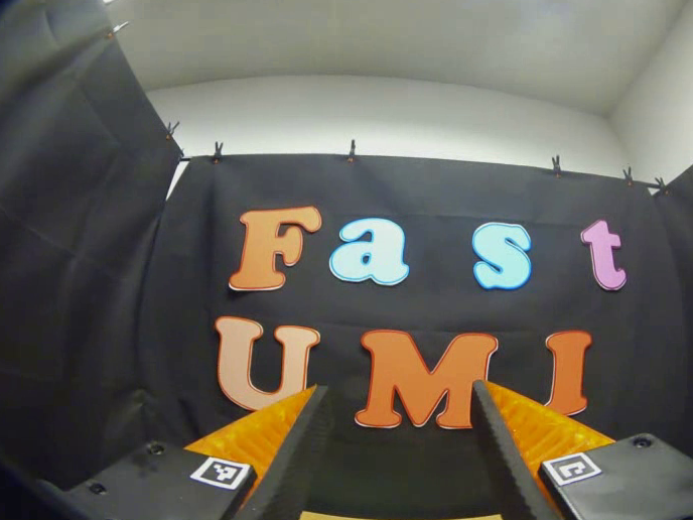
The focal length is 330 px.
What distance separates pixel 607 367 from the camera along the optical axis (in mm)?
568

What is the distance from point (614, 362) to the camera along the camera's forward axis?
0.566 meters

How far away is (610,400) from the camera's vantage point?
54.8 centimetres

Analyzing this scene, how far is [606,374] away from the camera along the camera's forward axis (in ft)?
1.854

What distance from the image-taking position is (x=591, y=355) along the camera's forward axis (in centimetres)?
57.8

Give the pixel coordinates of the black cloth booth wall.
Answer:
[49, 277]

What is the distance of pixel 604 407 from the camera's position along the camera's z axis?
0.548 metres

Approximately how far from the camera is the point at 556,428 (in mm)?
75
